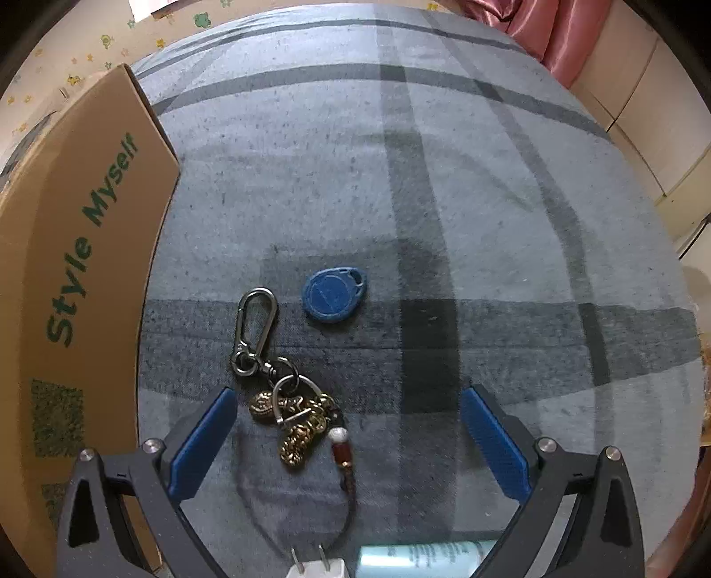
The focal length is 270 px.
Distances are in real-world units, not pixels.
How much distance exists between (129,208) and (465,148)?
235 millimetres

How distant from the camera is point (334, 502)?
101mm

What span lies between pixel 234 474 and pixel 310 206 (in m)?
0.15

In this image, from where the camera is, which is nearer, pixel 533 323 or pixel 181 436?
pixel 181 436

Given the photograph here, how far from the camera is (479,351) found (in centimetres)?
12.2

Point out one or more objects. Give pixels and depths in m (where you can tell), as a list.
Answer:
- white plug adapter (313, 566)
- pale turquoise tube (426, 558)
- grey metal carabiner (264, 350): 0.125 m
- grey plaid bedcover (489, 200): 0.153 m
- blue teardrop plastic key fob (336, 295): 0.132 m

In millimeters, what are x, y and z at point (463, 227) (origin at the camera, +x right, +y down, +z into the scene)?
(66, -47, 145)

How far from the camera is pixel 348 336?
0.417ft

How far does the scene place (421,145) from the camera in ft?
0.56

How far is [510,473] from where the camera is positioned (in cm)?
6.3

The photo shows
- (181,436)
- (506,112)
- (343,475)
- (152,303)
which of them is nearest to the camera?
(181,436)

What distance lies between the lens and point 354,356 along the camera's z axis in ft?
0.41

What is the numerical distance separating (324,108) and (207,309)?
0.19 meters

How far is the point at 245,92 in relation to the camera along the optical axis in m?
0.21

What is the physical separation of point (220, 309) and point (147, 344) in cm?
5.4

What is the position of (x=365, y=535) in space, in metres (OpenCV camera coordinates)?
(0.007, 0.106, 0.095)

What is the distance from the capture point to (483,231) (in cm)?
14.5

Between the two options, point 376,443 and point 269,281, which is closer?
point 376,443
